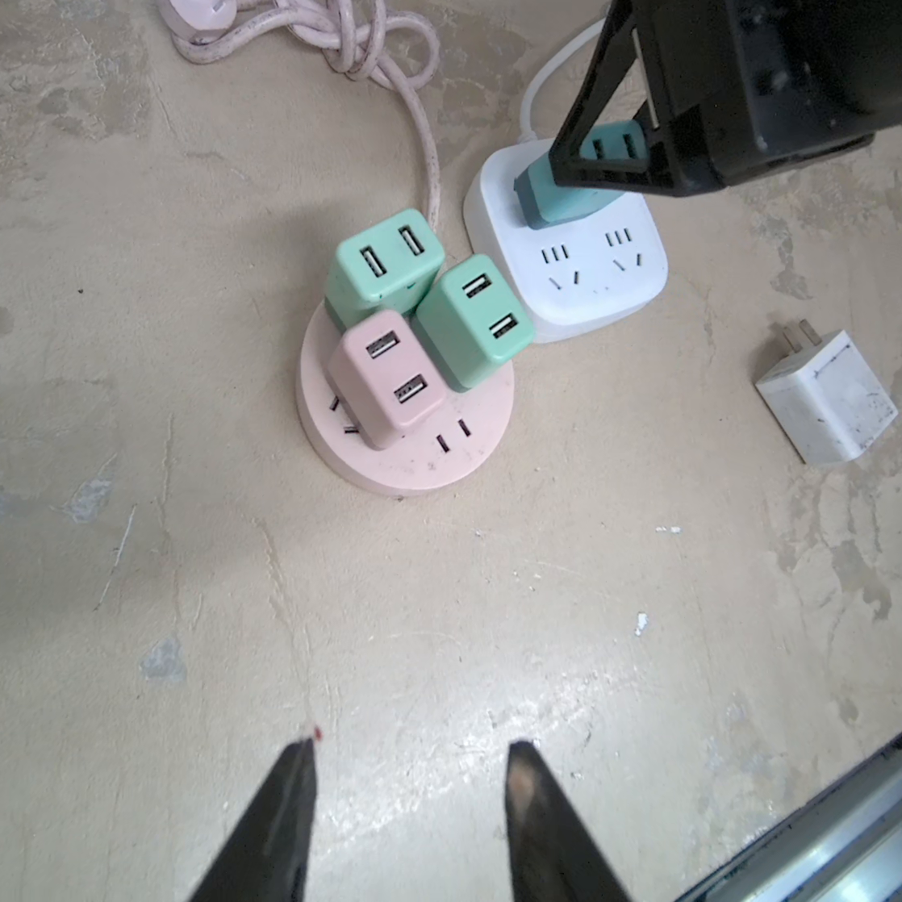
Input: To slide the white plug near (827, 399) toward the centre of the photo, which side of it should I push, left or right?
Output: right
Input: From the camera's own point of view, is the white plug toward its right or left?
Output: right
